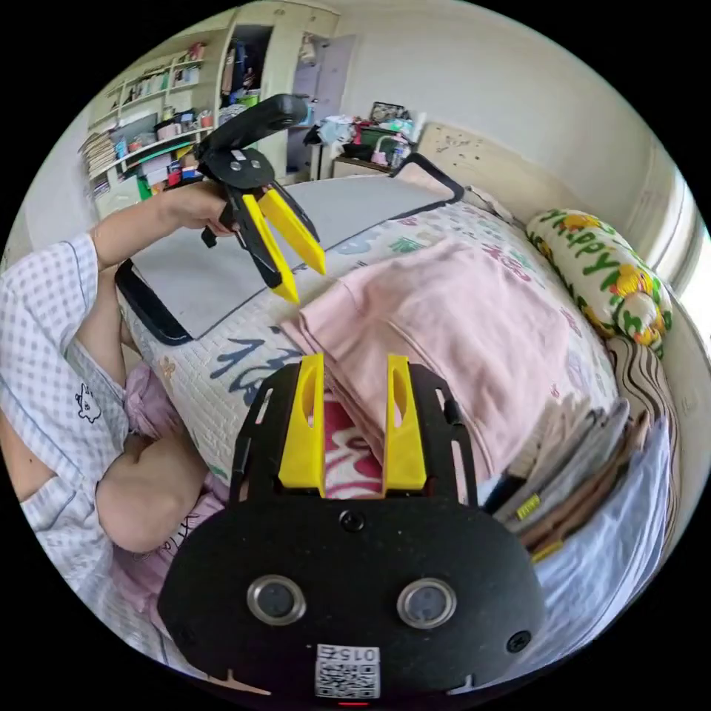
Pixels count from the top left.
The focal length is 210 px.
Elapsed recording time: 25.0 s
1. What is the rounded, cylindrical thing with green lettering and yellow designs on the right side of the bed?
A bolster pillow
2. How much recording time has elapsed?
25.0 s
3. Range to the grey mat @ 341,207 in cm? Roughly is fine.
roughly 56 cm
4. Can you measure the grey mat @ 341,207 to the point at 260,311 in cm? Roughly is fine.
roughly 48 cm
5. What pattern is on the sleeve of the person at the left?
The sleeve has a light blue and white checked pattern.
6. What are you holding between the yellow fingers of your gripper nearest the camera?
Nothing; the jaws are open
7. what is distance of the point at 485,218 to the camera
Measure in cm. Roughly is fine.
roughly 106 cm
